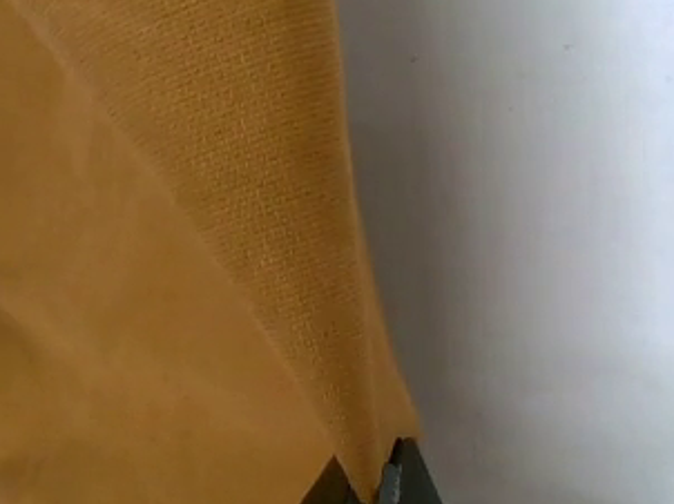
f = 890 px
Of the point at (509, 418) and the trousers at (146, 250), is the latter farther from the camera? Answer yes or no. yes
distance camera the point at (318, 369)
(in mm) It's about 130 millimetres away.
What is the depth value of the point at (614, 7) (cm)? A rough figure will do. Roughly 19 centimetres.
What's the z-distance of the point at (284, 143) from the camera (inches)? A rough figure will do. The depth is 6 inches.
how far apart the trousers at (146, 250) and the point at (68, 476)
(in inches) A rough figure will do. Looks like 3 inches.
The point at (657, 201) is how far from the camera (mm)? Roughly 184 millimetres.
